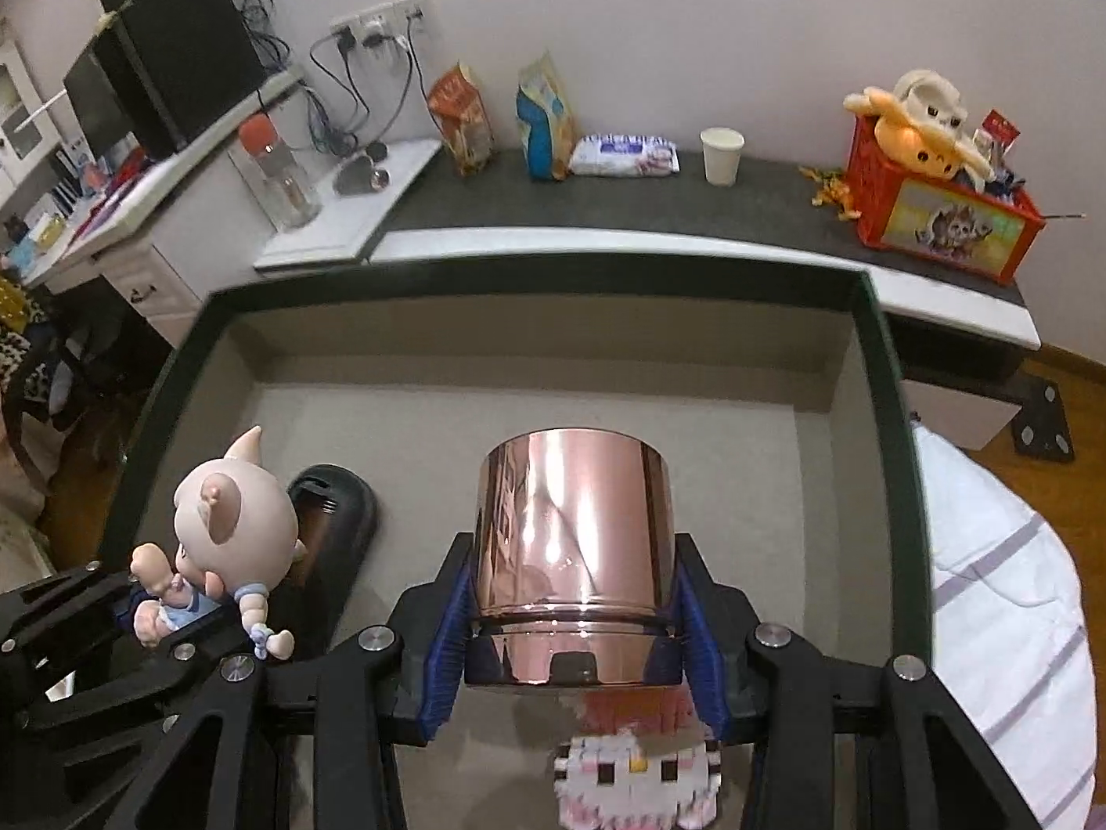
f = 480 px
The breadth of the shiny rose-gold cylindrical cup is about 4.2 cm.
The depth of the shiny rose-gold cylindrical cup is 9.4 cm.
